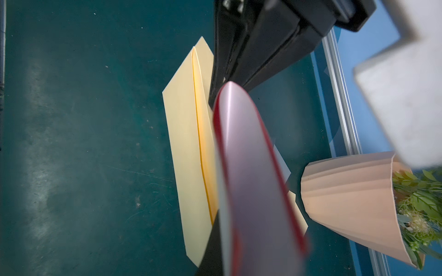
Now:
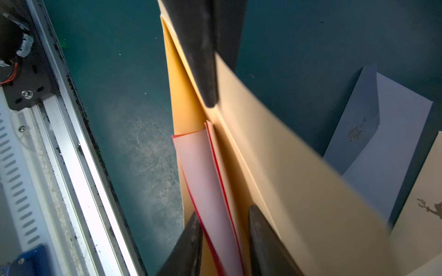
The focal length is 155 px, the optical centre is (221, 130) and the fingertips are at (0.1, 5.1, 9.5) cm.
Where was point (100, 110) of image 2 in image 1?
[24, 47]
